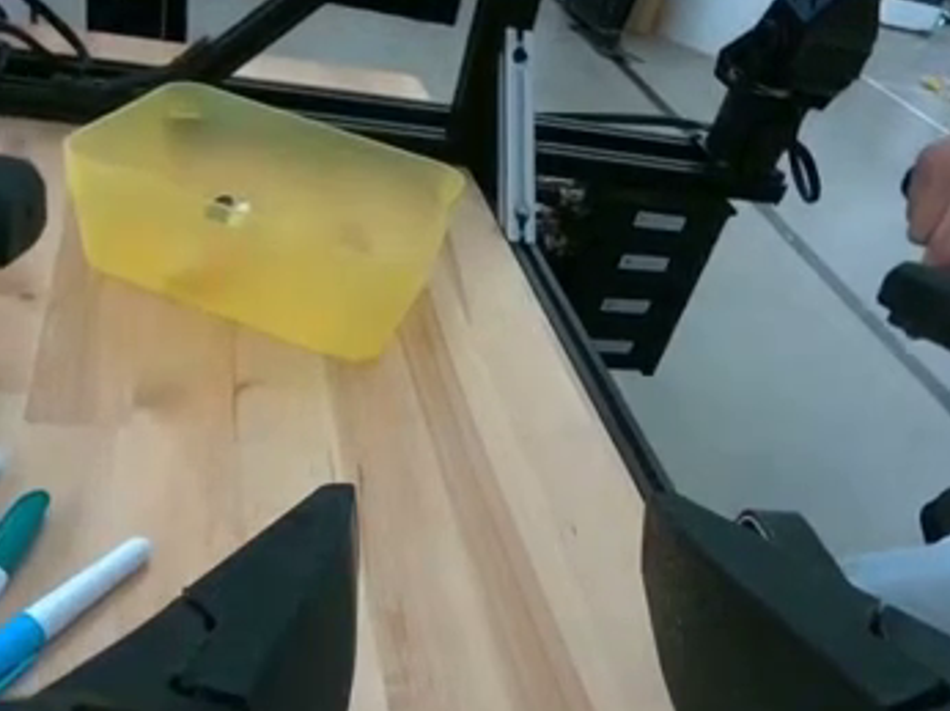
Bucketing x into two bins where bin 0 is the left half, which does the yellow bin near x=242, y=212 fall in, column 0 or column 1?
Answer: column 0
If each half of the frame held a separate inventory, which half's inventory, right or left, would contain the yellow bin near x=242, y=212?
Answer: left
